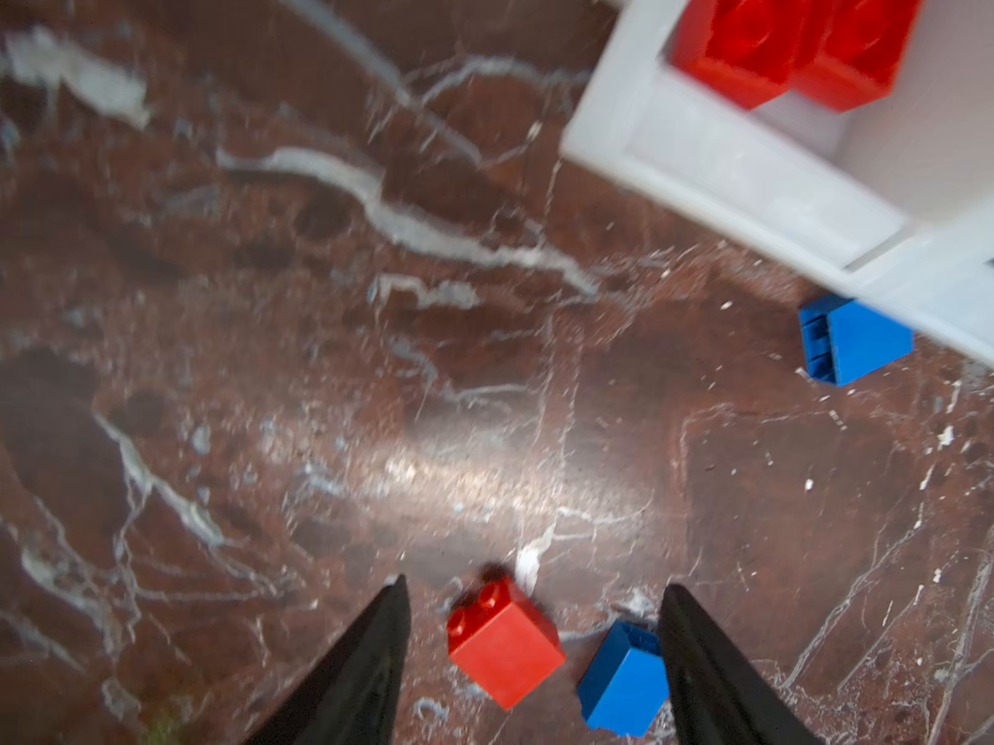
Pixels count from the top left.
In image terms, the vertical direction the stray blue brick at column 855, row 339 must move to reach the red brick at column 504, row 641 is down.
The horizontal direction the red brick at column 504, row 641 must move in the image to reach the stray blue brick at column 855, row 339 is right.
